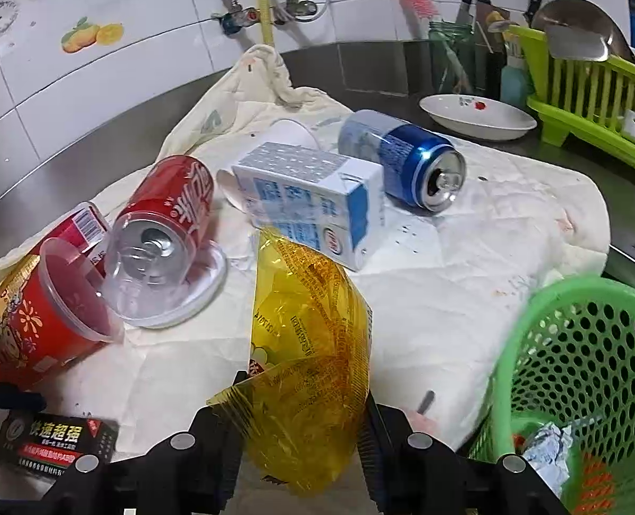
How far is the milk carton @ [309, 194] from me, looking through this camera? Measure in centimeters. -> 20.1 cm
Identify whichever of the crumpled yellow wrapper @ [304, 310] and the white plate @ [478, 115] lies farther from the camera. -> the white plate
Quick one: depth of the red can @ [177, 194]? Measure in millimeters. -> 207 mm
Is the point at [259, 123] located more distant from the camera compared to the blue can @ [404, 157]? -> yes
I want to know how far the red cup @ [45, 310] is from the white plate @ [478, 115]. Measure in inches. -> 24.1 in
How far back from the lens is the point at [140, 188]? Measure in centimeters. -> 21.8 cm
